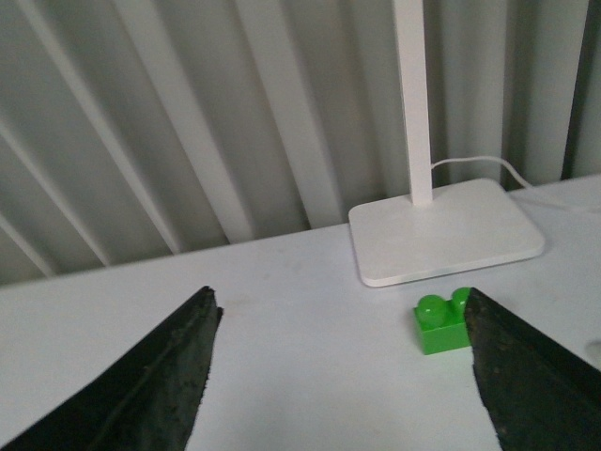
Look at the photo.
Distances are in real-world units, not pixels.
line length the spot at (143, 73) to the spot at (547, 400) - 576 mm.
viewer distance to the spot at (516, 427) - 77 mm.
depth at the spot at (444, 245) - 462 mm.
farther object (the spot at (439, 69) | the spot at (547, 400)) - The spot at (439, 69).
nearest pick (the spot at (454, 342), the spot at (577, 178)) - The spot at (454, 342).
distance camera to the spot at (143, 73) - 516 mm.
